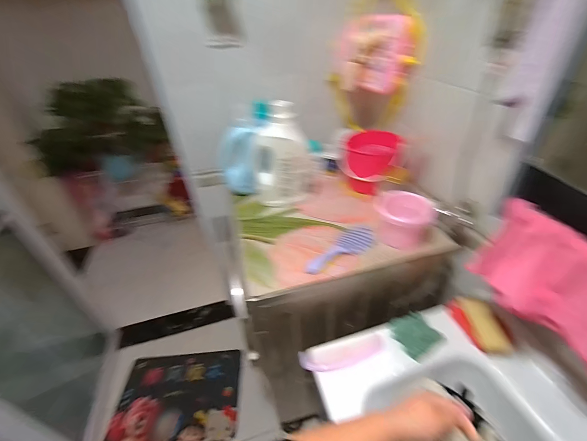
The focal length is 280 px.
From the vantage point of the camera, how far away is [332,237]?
0.798 metres

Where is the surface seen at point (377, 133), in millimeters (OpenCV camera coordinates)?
(282, -293, 940)

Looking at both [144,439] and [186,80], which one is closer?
[186,80]

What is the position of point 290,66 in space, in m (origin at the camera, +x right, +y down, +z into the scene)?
(-0.010, -0.576, 1.047)

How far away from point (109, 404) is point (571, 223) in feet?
6.184

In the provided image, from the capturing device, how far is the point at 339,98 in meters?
1.094

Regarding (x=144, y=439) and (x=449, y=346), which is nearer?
(x=449, y=346)

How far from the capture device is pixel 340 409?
57.9 cm

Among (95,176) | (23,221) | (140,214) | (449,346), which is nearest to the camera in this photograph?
(449,346)

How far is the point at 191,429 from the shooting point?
128.7 cm

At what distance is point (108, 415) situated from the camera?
4.453 ft

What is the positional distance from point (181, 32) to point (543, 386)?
1.412 m

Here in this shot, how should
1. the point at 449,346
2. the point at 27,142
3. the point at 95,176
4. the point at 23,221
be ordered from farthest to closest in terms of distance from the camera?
1. the point at 95,176
2. the point at 27,142
3. the point at 23,221
4. the point at 449,346

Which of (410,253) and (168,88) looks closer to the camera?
(410,253)

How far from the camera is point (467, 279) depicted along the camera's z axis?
0.783 meters

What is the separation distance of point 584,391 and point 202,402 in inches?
55.74

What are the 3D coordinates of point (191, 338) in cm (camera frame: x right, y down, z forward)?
(-59.9, 69.3, 165.1)

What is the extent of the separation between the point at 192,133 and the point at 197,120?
2.21 inches

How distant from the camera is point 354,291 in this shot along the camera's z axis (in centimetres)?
77.5

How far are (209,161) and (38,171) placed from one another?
136.3 centimetres

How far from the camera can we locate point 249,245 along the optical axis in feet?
2.593

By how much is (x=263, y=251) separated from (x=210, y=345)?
3.749ft

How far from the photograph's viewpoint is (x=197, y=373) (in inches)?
56.23
